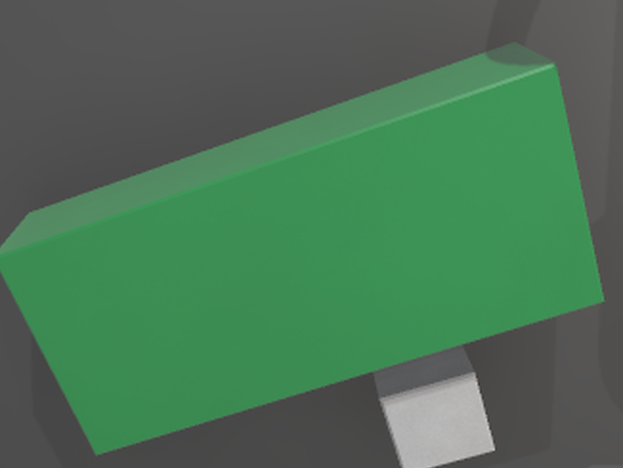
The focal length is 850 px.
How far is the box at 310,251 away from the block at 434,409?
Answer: 0.072m
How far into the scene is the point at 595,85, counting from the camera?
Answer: 0.266m
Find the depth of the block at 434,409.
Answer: 0.266m
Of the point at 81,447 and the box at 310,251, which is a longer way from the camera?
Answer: the point at 81,447
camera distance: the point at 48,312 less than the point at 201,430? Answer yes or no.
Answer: yes
